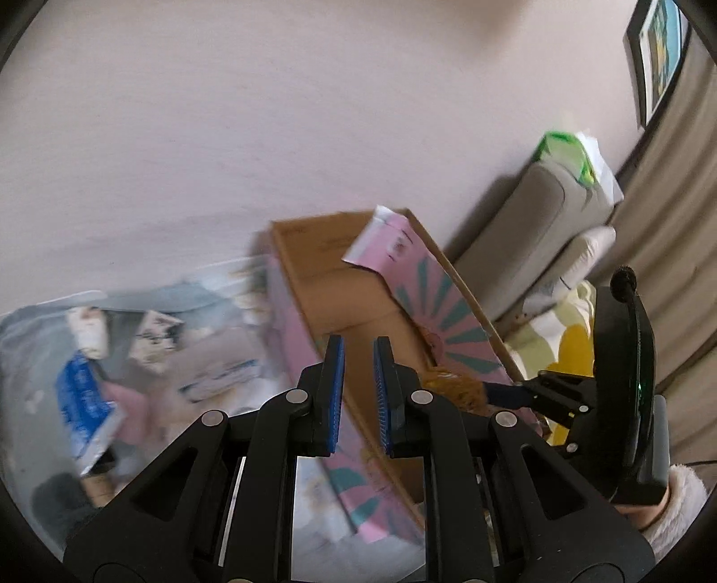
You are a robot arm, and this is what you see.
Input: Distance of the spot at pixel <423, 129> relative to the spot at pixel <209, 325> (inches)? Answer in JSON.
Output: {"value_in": 13.9}
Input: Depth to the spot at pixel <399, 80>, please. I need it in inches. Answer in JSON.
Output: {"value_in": 8.9}
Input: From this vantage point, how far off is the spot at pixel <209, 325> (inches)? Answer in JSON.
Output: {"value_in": 10.9}
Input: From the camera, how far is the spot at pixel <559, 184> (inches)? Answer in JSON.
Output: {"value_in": 14.5}
